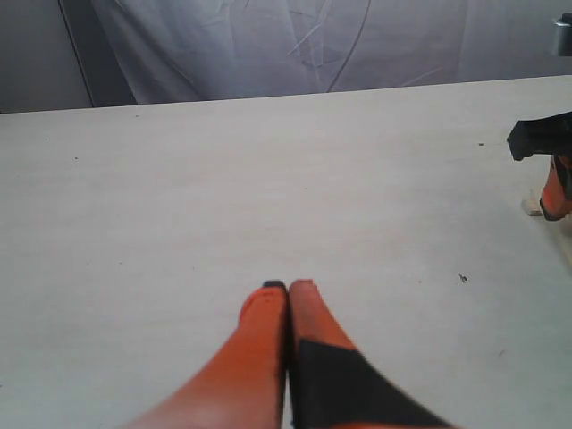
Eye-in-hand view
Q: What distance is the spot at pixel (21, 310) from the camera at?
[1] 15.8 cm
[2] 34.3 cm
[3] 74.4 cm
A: 2
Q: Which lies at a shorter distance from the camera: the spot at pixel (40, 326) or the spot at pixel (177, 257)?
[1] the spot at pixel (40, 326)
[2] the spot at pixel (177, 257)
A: 1
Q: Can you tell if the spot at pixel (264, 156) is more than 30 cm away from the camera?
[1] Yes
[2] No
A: 1
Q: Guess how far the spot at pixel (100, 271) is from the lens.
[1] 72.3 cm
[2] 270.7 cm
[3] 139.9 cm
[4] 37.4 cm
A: 4
